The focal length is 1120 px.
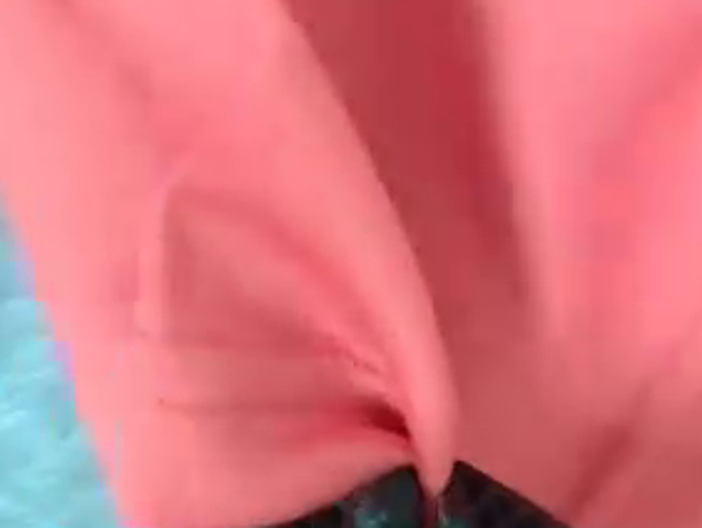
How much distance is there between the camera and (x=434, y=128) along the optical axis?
0.12 metres

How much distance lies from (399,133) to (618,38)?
2.6 centimetres

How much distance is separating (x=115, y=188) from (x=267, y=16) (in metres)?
0.03

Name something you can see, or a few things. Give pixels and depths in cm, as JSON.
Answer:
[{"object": "red cloth shirt", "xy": [670, 78], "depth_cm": 12.0}]

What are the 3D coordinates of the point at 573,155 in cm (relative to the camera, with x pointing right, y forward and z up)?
(2.5, 12.4, 1.2)

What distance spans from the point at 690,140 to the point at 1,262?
8.4 cm

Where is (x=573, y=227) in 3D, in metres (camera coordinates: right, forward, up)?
(0.025, 0.127, 0.004)

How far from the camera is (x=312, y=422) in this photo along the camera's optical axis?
0.440 ft

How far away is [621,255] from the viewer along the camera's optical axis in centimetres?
12.8

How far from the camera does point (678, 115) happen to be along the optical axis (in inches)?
4.76

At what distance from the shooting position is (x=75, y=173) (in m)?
0.13

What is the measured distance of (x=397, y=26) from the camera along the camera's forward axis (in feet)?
0.40

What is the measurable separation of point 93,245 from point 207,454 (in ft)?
0.09

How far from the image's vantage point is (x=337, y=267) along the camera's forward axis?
0.426 ft

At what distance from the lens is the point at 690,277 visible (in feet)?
0.42
